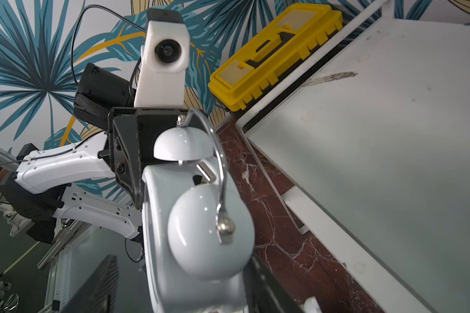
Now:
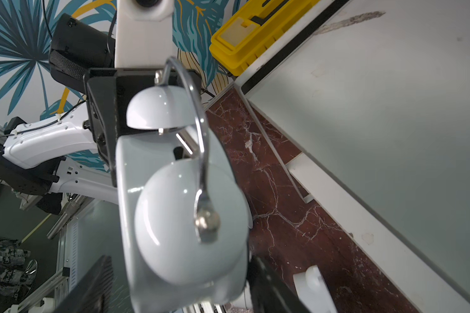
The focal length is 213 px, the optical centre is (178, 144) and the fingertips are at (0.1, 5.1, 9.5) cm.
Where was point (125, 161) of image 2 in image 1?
[155, 186]
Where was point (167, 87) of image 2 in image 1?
[187, 128]
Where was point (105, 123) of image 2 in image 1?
[129, 154]
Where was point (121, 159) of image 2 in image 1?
[152, 184]
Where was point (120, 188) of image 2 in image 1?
[153, 206]
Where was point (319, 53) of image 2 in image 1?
[307, 102]
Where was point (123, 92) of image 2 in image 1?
[142, 128]
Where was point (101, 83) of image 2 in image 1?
[125, 121]
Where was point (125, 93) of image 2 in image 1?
[143, 129]
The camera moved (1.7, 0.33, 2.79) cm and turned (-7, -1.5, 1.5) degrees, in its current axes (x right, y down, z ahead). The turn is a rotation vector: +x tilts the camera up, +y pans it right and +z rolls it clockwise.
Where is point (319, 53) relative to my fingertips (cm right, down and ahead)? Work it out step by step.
Same point in image 1: (307, 102)
Lens distortion: small, but non-square pixels can throw off triangulation
Estimated depth ≈ 19.9 cm
Right of the camera ≈ 13.3 cm
Down from the camera ≈ -8.0 cm
Offset = (right, down, depth) − fingertips = (13.3, -8.0, 19.9) − (0.1, 5.1, 9.5) = (13.2, -13.1, 10.4) cm
Is that point where the fingertips would close? no
